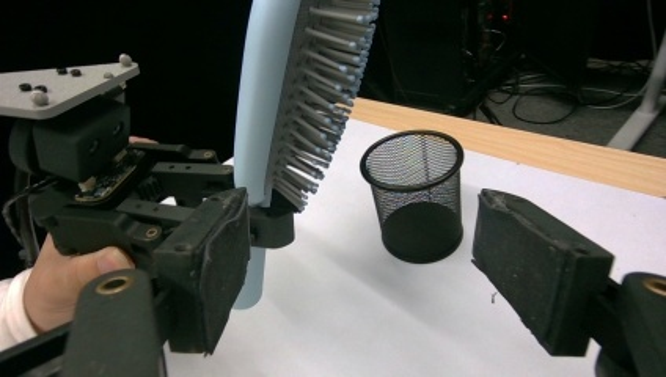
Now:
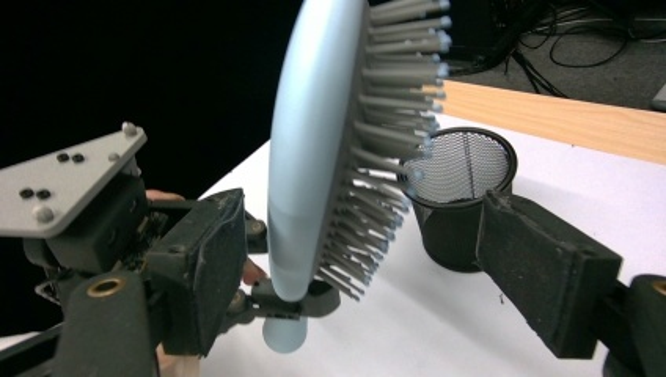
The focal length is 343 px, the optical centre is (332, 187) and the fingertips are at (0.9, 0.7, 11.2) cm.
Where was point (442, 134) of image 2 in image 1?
[403, 135]
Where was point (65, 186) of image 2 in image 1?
[61, 87]
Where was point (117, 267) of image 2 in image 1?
[91, 183]
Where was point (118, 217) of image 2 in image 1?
[102, 130]
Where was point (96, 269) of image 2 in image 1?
[74, 175]
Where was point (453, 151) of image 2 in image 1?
[412, 149]
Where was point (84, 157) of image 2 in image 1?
[81, 73]
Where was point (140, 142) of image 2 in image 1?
[133, 72]
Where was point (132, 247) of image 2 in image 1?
[108, 171]
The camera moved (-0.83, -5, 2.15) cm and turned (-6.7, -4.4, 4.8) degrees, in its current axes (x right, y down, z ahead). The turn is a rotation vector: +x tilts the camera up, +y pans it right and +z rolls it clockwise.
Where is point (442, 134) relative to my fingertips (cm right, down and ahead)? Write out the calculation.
Same point in image 1: (403, 135)
Lens distortion: small
With the camera's turn undone = (403, 135) rotated by (6.7, 4.4, -4.8) degrees = (427, 84)
Disparity in y = 84 - 134 = -50 px
Pixels from centre = 84 - 187 = -103 px
Depth = (focal length * move down - pixels from centre * move ahead) / disparity = (343 * (-5) - (-103) * 2.15) / (-50) = (-1715 - (-221.45)) / (-50) = -1493.55 / (-50) = 29.9 cm
Right of the camera = (x - centre x) * depth / focal length = (442 - 332) * 29.9 / 343 = 9.6 cm
Down from the camera = (y - centre y) * depth / focal length = (134 - 187) * 29.9 / 343 = -4.6 cm
Offset = (right, down, depth) - fingertips = (9.6, -4.6, 29.9) - (0.9, 0.7, 11.2) = (8.7, -5.3, 18.7) cm
Between the fingers? no
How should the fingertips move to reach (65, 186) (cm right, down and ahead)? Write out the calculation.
Same point in image 1: (61, 87)
Lens distortion: small
With the camera's turn undone = (61, 87) rotated by (6.7, 4.4, -4.8) degrees = (84, 71)
Disparity in y = 71 - 186 = -115 px
Pixels from centre = 71 - 187 = -116 px
Depth = (focal length * move down - pixels from centre * move ahead) / disparity = (343 * (-5) - (-116) * 2.15) / (-115) = (-1715 - (-249.4)) / (-115) = -1465.6 / (-115) = 12.7 cm
Right of the camera = (x - centre x) * depth / focal length = (65 - 332) * 12.7 / 343 = -9.9 cm
Down from the camera = (y - centre y) * depth / focal length = (186 - 187) * 12.7 / 343 = 0.0 cm
Offset = (right, down, depth) - fingertips = (-9.9, 0.0, 12.7) - (0.9, 0.7, 11.2) = (-10.8, -0.7, 1.5) cm
Between the fingers? no
